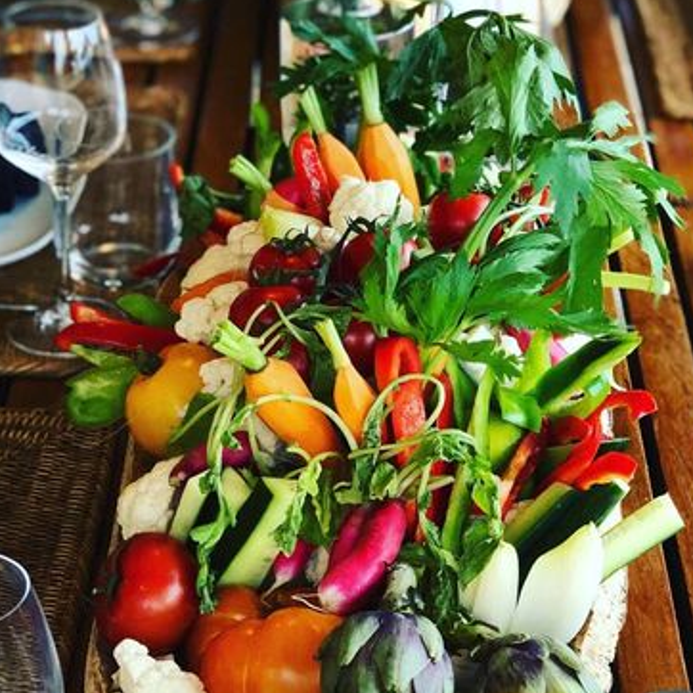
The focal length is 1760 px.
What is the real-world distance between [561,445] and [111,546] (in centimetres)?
27

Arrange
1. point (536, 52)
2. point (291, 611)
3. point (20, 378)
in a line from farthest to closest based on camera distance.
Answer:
point (20, 378) → point (536, 52) → point (291, 611)

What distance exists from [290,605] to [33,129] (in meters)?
0.55

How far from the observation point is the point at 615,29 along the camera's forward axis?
6.24 feet

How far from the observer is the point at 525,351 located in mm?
1064

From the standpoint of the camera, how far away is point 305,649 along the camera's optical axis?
88 cm

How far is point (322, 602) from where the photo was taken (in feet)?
3.00

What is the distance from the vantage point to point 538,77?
1.06m

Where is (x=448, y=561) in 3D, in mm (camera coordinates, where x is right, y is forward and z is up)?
(53, 919, -112)

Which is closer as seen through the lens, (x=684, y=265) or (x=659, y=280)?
(x=659, y=280)

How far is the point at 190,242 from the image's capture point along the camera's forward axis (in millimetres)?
1265

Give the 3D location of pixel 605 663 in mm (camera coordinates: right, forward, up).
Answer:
(144, 976, -175)

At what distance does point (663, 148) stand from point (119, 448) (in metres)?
0.68

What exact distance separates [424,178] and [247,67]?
66 cm

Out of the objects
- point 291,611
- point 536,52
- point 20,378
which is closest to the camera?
point 291,611

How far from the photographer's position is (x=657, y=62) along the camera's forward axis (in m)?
1.79

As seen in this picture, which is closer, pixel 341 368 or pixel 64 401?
pixel 341 368

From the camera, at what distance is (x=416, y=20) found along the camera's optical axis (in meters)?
1.46

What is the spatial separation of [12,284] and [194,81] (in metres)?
0.44

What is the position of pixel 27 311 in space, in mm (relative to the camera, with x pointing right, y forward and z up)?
(-251, 1395, 28)

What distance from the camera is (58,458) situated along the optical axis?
3.97 feet

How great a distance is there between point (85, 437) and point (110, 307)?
0.64ft
